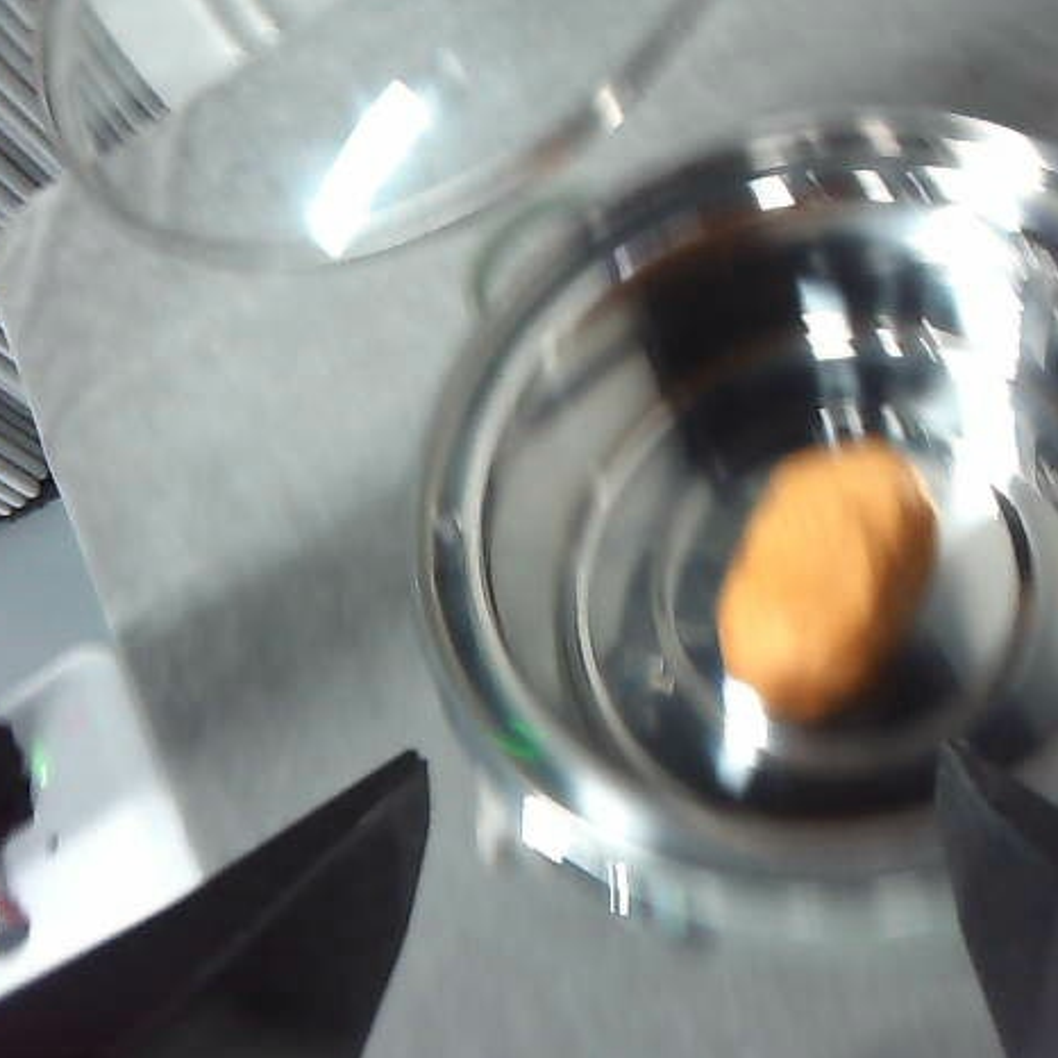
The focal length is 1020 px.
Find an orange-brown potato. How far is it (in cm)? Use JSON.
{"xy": [829, 571], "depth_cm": 30.6}
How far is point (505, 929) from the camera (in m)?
0.388
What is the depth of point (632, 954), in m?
0.373
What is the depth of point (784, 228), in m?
0.345
